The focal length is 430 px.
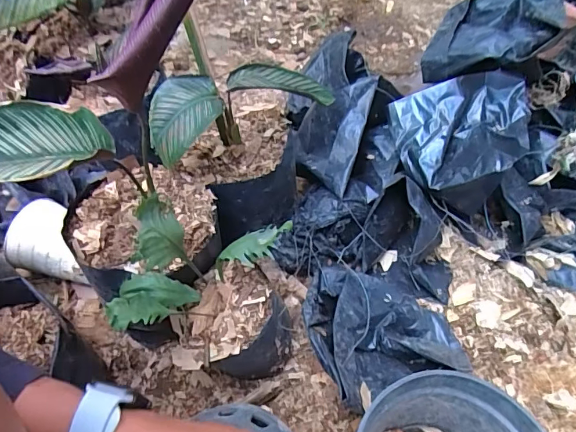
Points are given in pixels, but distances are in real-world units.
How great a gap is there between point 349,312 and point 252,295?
0.11 meters

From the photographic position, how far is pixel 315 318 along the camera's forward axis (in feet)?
1.56

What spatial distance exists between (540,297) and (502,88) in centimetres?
28.7

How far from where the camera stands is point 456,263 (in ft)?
2.03

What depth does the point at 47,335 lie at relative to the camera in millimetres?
450

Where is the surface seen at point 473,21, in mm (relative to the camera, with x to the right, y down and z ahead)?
(270, -283, 629)

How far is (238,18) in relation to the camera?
1040 mm

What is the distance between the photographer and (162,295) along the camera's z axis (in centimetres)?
42.2

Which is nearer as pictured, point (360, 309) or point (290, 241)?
point (360, 309)

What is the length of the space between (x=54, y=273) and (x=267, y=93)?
0.51 m

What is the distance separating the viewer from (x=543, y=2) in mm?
598

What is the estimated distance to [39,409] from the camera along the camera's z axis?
0.29 m

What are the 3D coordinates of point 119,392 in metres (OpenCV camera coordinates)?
(-0.116, 0.121, 0.296)

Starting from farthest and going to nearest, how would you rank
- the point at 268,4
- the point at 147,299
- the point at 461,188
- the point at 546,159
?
the point at 268,4, the point at 546,159, the point at 461,188, the point at 147,299

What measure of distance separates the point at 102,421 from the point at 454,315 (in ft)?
1.45

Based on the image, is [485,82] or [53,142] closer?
[53,142]

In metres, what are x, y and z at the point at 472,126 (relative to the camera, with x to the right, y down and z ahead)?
(0.252, -0.122, 0.587)

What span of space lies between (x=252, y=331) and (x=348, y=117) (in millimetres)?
316

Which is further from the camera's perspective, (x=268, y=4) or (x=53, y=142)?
(x=268, y=4)

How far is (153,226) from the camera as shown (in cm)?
36.5

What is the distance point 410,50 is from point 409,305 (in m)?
0.70

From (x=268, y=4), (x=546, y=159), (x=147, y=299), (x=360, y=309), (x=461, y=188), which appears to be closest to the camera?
(x=147, y=299)

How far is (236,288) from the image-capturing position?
1.539ft
